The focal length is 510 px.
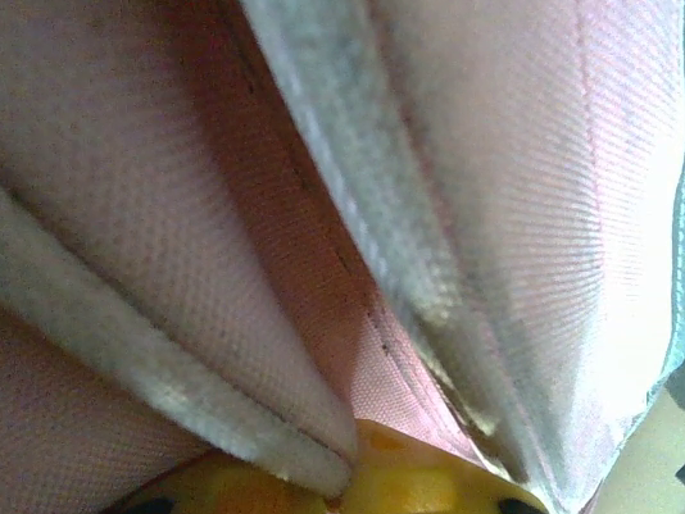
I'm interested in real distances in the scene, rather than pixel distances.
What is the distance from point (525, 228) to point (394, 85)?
1.48 inches

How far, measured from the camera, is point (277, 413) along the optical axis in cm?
7.2

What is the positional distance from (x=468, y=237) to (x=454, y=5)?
0.109 ft

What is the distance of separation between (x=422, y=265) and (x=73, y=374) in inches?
2.00

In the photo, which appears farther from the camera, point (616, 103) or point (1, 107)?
point (616, 103)

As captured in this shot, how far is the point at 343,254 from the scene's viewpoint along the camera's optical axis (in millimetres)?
86

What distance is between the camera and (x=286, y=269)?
0.264 feet

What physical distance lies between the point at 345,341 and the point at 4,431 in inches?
2.12

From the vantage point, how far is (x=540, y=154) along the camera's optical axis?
0.300 ft

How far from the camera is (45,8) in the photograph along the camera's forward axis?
0.05m

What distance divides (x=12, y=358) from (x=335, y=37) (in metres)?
0.05

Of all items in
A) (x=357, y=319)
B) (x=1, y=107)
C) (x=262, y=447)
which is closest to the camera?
(x=1, y=107)

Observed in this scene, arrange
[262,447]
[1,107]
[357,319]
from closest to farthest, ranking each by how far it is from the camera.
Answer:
[1,107]
[262,447]
[357,319]

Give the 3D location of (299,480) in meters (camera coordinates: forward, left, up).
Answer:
(0.066, 0.006, -0.029)

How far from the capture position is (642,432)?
0.75 metres

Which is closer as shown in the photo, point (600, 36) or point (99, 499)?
point (99, 499)

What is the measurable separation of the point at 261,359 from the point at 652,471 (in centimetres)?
85.4

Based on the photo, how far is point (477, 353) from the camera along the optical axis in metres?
0.09

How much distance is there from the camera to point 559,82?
94 mm

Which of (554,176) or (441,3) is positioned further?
(554,176)

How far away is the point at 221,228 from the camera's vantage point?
6.6 centimetres

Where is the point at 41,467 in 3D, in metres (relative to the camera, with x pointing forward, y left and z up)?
(0.060, 0.037, -0.026)

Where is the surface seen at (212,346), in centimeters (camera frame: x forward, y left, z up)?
(6.4, 1.7, -1.1)
